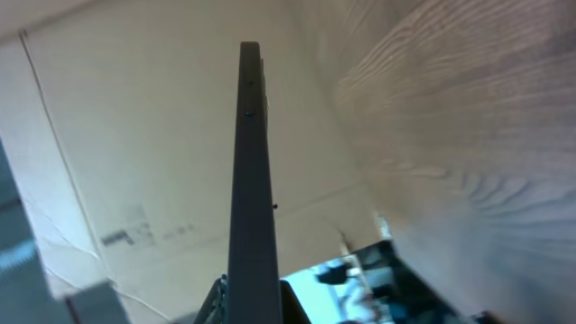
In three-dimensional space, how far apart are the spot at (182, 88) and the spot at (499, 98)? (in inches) ~28.6 inches
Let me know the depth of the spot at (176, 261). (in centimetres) ~86.9 centimetres
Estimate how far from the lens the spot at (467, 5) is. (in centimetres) ~26.2 centimetres
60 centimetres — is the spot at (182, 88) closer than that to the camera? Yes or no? No
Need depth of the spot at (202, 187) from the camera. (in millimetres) ~868 millimetres
